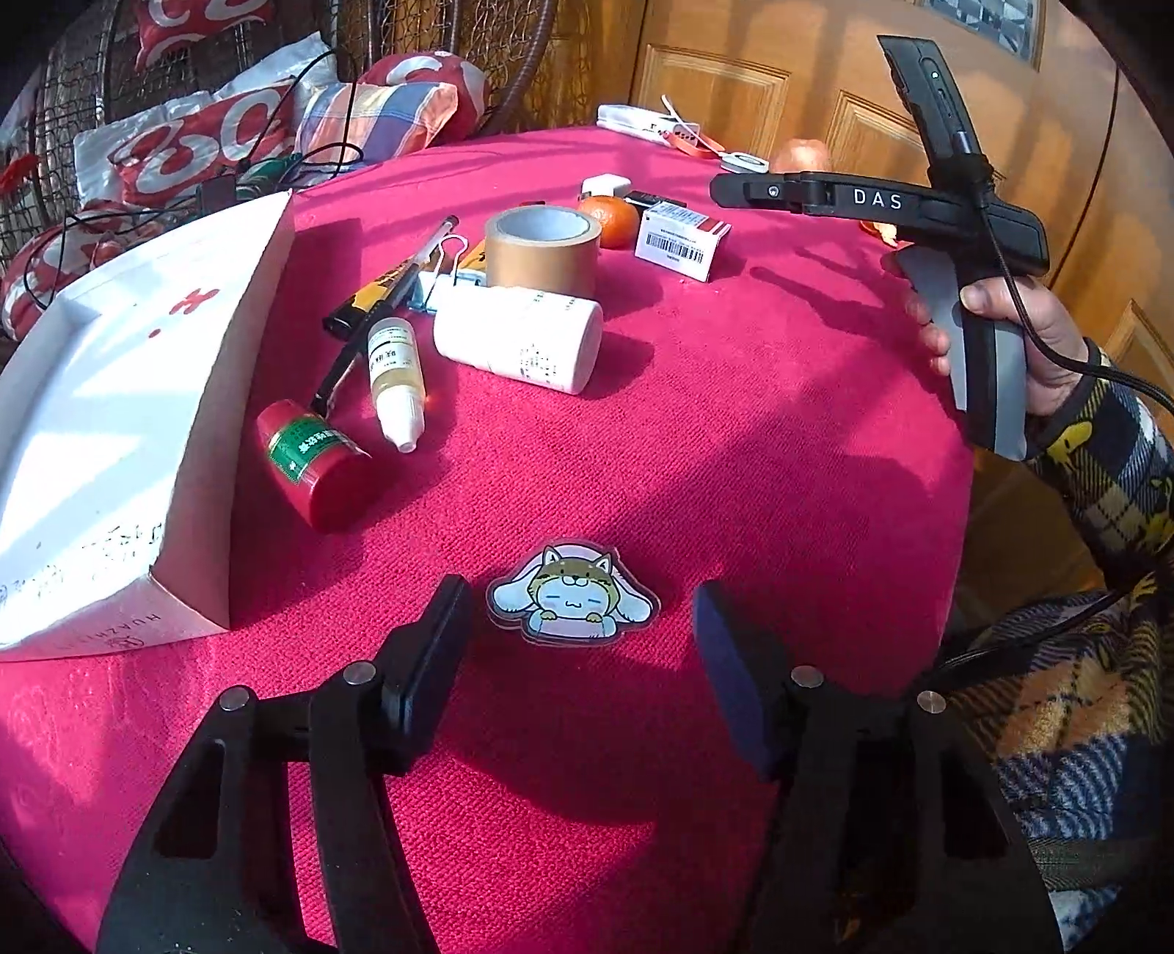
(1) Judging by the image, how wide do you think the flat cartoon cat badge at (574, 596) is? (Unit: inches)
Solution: 1 in
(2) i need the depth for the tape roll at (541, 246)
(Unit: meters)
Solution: 0.16 m
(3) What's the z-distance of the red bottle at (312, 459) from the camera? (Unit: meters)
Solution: 0.11 m
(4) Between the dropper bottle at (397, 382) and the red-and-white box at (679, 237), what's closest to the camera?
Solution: the dropper bottle
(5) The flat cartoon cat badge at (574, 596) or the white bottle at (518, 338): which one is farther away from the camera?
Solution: the white bottle
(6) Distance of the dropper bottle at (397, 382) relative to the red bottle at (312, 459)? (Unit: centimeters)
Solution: 5 cm
